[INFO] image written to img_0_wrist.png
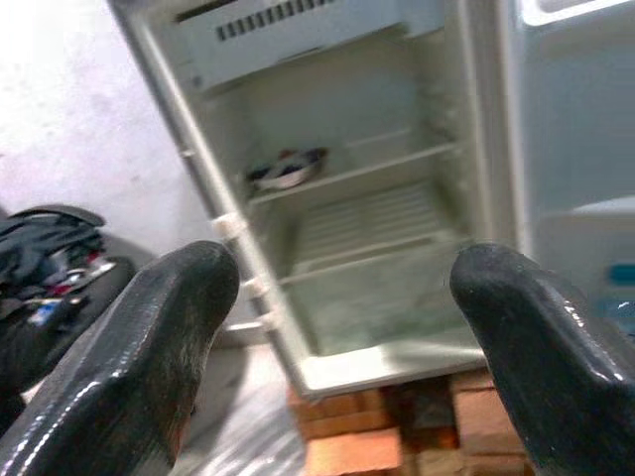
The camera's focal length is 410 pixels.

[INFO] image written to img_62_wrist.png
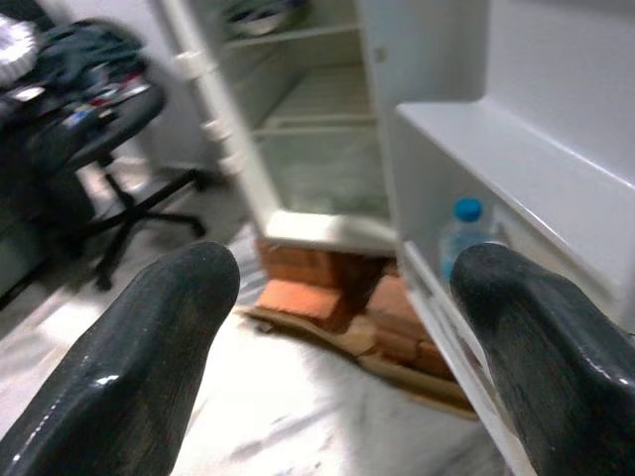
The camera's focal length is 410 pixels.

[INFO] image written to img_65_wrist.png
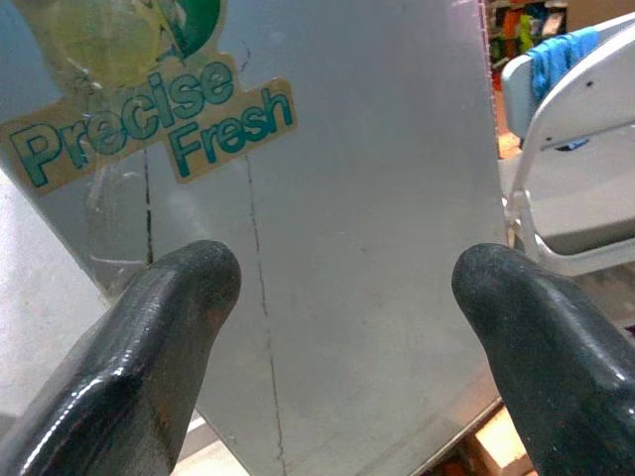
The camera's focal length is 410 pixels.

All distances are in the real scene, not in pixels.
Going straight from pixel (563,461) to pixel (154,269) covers 3.1 inches.
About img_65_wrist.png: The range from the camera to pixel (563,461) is 2.6 inches.
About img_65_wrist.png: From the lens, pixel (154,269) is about 3.1 inches away.
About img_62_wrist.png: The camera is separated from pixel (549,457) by 2.7 inches.
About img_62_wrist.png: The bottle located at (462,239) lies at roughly 21.1 inches from the camera.
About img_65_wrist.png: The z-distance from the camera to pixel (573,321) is 2.5 inches.
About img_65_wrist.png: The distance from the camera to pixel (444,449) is 28.6 inches.
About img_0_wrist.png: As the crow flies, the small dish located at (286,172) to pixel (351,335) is 15.5 inches.
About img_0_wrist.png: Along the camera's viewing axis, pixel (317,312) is 33.9 inches out.
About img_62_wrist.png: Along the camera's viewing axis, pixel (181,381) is 2.8 inches out.
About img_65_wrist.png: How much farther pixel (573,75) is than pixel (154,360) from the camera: 18.0 inches.
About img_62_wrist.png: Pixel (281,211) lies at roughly 39.0 inches from the camera.
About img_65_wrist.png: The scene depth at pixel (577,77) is 20.4 inches.
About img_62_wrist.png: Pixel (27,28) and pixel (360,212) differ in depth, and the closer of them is pixel (360,212).
